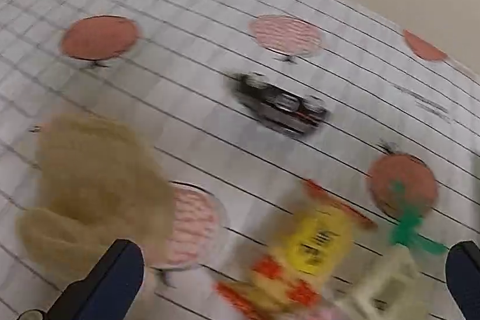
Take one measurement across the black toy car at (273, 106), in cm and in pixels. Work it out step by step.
Actual span ≈ 2.9 cm
Endpoints: (265, 125), (281, 88)
Apparent span = √((281 − 265)² + (125 − 88)²) = 40 px
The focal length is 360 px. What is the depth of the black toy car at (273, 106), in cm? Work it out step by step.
Depth = focal length × actual span ÷ apparent span = 360 × 2.9 ÷ 40 = 26.1 cm
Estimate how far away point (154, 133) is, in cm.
24.1
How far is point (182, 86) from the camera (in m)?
0.271
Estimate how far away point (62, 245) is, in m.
0.127
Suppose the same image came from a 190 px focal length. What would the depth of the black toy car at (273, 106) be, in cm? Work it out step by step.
Depth = focal length × actual span ÷ apparent span = 190 × 2.9 ÷ 40 = 13.8 cm
